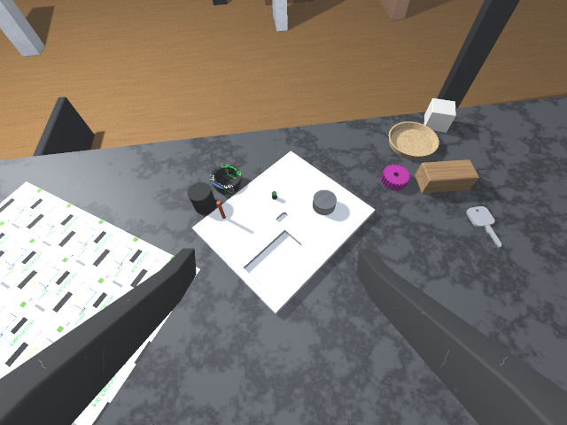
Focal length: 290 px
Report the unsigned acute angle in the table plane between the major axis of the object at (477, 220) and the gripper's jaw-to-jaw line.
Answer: Around 80 degrees.
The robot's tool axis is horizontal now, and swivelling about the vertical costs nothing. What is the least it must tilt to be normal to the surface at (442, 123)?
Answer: Around 0 degrees.
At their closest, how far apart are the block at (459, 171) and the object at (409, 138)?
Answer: Around 1 in.
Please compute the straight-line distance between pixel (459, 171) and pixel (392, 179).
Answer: Around 3 in.
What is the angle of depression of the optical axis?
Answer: Around 58 degrees.
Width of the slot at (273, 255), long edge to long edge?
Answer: Around 1 in.
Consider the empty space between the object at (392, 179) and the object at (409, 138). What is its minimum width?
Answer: Around 1 in.
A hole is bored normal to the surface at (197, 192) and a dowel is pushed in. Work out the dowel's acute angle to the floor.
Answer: Around 90 degrees.
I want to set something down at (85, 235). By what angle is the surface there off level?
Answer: Around 0 degrees.
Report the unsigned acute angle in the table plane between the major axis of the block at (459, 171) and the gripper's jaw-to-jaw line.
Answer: Around 3 degrees.
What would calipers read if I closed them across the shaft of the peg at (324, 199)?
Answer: Around 1 in.
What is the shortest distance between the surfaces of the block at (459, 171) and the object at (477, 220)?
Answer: Around 1 in.
